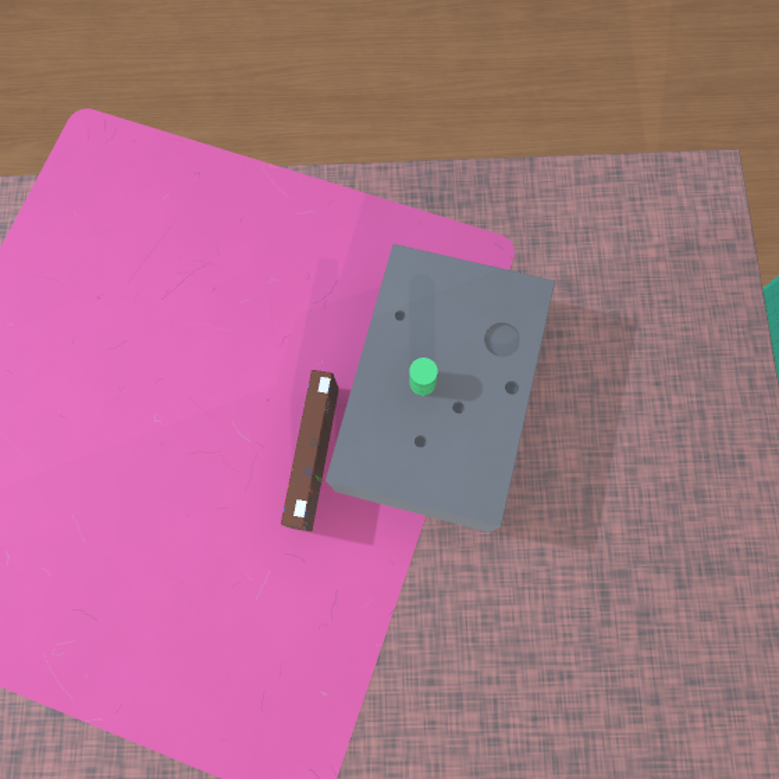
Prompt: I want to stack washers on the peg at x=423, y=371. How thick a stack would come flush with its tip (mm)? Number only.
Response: 27

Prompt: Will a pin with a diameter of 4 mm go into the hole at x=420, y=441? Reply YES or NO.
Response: YES

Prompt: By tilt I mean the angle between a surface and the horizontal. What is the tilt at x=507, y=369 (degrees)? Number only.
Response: 0

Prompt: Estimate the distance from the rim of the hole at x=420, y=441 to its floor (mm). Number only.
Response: 6

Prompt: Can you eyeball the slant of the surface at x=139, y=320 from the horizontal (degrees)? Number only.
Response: 0

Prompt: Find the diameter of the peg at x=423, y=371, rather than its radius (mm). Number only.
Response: 17

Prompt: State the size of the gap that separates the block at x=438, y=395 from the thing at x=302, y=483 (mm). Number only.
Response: 11

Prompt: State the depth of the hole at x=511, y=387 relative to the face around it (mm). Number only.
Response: 6

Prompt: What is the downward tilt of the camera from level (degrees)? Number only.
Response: 75

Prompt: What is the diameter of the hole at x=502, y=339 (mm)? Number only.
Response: 23

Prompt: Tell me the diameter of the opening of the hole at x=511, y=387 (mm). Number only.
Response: 9

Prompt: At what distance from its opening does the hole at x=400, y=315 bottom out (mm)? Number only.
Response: 5

